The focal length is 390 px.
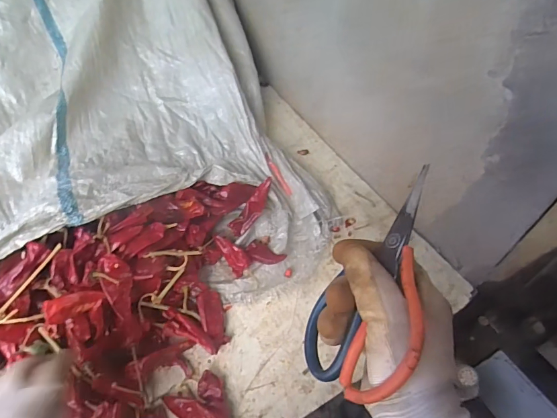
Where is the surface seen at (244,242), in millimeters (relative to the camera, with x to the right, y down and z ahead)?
(-56, 55, 623)

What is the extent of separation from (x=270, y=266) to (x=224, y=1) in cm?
54.4

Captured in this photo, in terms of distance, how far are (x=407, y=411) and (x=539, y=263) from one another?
395 mm

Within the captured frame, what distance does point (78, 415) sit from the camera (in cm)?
44.7

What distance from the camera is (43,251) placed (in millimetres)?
466

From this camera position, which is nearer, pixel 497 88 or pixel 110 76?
pixel 497 88

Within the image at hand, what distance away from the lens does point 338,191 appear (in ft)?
2.376

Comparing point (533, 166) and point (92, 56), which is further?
point (92, 56)

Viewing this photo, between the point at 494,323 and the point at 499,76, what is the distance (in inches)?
14.27

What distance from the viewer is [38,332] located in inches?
17.99

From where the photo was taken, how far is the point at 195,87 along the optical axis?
2.338ft

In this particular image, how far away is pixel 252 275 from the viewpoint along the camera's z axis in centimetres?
59.1

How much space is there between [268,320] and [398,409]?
0.337 meters

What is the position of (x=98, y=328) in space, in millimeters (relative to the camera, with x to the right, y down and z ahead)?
(-232, 154, 485)

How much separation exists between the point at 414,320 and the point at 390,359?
1.14 inches

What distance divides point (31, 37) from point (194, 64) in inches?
11.72

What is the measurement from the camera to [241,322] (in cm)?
56.0

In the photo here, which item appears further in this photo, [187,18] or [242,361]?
[187,18]

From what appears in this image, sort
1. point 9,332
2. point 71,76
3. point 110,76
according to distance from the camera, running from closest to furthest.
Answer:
point 9,332
point 71,76
point 110,76

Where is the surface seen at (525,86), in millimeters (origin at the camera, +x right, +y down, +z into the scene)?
(259, -129, 428)

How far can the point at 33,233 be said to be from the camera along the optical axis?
47.2cm

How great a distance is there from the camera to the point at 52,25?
2.284 feet

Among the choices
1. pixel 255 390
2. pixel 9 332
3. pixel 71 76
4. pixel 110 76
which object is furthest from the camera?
pixel 110 76
